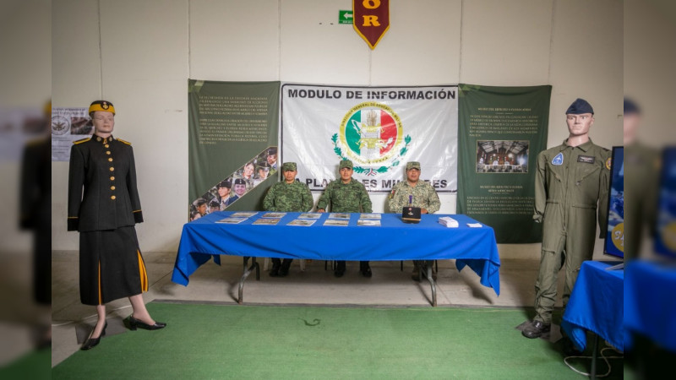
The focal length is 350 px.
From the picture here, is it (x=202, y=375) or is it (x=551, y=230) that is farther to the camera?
(x=551, y=230)

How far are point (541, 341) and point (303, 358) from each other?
1476 mm

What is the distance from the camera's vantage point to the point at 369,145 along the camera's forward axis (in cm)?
392

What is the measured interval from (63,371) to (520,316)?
2832 mm

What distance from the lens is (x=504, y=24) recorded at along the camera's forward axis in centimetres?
385

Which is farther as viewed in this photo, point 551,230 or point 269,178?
point 269,178

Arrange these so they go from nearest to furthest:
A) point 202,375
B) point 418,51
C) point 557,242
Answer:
point 202,375 < point 557,242 < point 418,51

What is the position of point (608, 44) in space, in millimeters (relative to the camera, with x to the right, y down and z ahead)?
(2991, -1610, 3918)

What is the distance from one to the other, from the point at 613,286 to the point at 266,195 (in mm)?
2968

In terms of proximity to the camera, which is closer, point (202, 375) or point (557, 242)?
point (202, 375)

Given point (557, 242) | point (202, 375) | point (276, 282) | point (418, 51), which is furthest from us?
point (418, 51)

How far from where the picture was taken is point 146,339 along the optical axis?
2.19 m

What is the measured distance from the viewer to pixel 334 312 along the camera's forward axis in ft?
8.41

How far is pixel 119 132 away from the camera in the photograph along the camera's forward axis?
3939 mm

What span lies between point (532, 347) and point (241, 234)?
79.4 inches

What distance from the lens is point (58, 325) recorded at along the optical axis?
2.34 meters

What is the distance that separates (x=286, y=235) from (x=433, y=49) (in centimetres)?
267

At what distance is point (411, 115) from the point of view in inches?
153

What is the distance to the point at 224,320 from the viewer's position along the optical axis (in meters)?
2.43

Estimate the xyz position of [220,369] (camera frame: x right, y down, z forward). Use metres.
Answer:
(-0.62, 0.95, 1.88)

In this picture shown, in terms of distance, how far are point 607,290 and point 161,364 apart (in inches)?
88.1

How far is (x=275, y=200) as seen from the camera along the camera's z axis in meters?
3.69

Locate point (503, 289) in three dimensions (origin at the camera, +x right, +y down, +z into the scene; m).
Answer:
(1.43, 0.86, 3.07)
